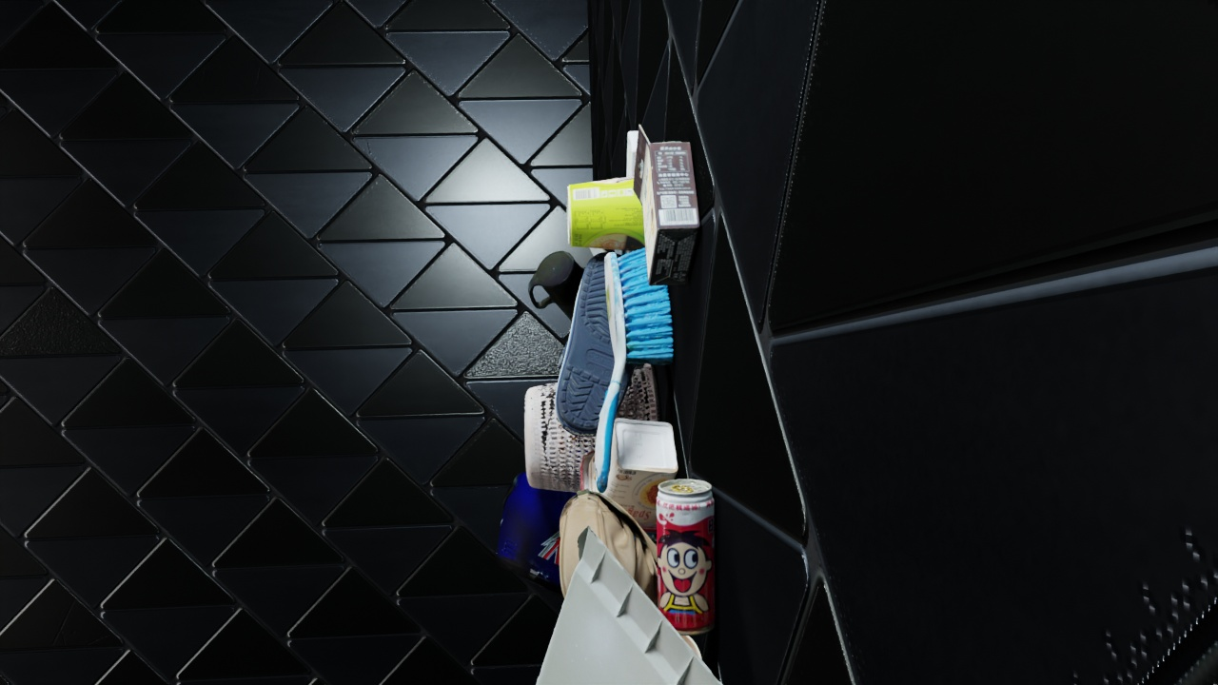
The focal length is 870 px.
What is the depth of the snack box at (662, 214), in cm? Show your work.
Opposite edges: (640, 125), (660, 285)
Actual size parallel to the image plane ≈ 16.5 cm
Apparent size = √((660 - 640)² + (285 - 125)²) = 161 px
Distance = focal length · actual size / apparent size = 870 · 16.5 / 161 = 89.2 cm
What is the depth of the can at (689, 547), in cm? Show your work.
Opposite edges: (684, 478), (686, 635)
Actual size parallel to the image plane ≈ 14.5 cm
Apparent size = √((686 - 684)² + (635 - 478)²) = 157 px
Distance = focal length · actual size / apparent size = 870 · 14.5 / 157 = 80.4 cm
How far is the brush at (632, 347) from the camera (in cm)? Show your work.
Opposite edges: (615, 253), (604, 492)
Actual size parallel to the image plane ≈ 28.7 cm
Apparent size = √((615 - 604)² + (492 - 253)²) = 239 px
Distance = focal length · actual size / apparent size = 870 · 28.7 / 239 = 104.5 cm
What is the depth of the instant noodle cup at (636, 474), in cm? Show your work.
Opposite edges: (648, 421), (649, 531)
Actual size parallel to the image plane ≈ 13.9 cm
Apparent size = √((649 - 648)² + (531 - 421)²) = 110 px
Distance = focal length · actual size / apparent size = 870 · 13.9 / 110 = 109.9 cm
